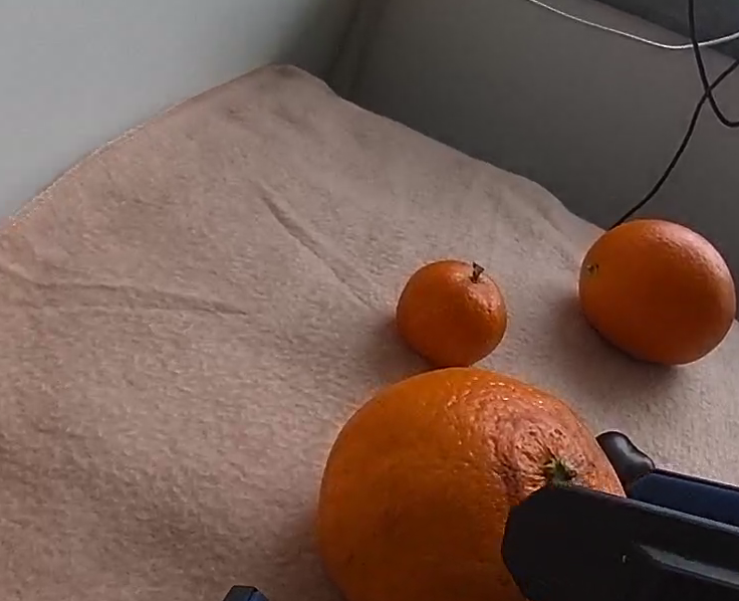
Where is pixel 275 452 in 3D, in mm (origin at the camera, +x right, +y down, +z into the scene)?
(-25, 39, 156)

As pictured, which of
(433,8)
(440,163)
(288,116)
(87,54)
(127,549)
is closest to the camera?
(127,549)

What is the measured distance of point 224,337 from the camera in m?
0.18

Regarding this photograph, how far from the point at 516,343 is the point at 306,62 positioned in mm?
289

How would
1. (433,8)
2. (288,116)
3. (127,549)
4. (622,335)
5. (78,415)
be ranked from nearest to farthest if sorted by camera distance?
(127,549)
(78,415)
(622,335)
(288,116)
(433,8)

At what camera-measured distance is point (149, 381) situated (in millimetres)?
158

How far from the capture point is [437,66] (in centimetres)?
46.3

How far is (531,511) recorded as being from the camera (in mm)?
85

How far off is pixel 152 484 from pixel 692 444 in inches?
8.20

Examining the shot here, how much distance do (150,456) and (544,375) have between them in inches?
5.76

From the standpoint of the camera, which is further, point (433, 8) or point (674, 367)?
point (433, 8)

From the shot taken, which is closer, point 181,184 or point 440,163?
point 181,184

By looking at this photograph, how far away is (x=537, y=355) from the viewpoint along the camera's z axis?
232 mm

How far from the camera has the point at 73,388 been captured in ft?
0.48

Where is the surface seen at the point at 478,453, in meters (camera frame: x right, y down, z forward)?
(0.020, 0.028, 0.111)

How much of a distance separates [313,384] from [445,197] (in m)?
0.15

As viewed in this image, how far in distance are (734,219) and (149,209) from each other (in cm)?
43.5

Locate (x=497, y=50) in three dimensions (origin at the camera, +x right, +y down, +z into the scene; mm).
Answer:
(91, -195, 441)

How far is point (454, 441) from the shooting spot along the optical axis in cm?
11.3

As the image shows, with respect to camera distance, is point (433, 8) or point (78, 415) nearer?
point (78, 415)

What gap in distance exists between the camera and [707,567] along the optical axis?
0.07m

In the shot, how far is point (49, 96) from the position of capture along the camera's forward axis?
6.79 inches

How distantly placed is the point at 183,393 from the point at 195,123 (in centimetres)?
15.2
